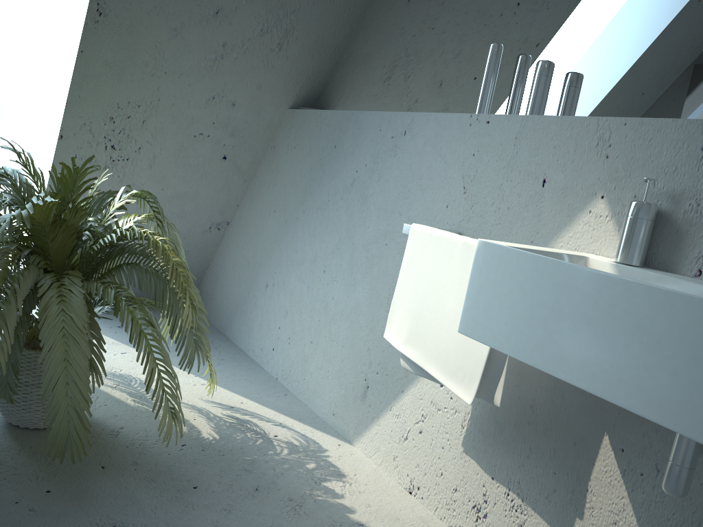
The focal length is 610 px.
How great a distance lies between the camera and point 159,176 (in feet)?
9.71

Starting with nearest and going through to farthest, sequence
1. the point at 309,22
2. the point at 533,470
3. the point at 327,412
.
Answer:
the point at 533,470, the point at 327,412, the point at 309,22

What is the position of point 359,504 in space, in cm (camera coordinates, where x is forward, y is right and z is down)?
(186, 2, 74)

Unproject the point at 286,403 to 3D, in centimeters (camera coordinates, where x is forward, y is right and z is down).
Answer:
(254, -27, 58)

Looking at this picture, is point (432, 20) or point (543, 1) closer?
point (543, 1)

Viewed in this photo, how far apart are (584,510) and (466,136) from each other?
43.0 inches

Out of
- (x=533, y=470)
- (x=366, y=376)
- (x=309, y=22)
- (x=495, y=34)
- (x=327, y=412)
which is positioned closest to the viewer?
(x=533, y=470)

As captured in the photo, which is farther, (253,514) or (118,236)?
(118,236)

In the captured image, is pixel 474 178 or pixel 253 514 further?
pixel 474 178

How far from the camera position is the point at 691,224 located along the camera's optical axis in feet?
4.26

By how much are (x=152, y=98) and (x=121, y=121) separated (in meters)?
0.18

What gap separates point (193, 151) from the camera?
2.91 metres

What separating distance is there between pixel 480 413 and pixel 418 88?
4.00 ft

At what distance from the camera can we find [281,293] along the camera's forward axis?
111 inches

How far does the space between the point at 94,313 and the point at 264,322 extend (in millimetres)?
1150

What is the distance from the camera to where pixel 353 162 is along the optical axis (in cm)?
240

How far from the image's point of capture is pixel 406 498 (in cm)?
194

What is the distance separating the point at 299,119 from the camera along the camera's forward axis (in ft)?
9.17

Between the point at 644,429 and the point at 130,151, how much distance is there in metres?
2.37

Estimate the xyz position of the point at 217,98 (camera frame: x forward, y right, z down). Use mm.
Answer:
(2726, -598, -739)

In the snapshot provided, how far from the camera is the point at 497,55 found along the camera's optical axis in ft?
6.12

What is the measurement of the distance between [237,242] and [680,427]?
8.66ft

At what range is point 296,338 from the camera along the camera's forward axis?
2666 millimetres
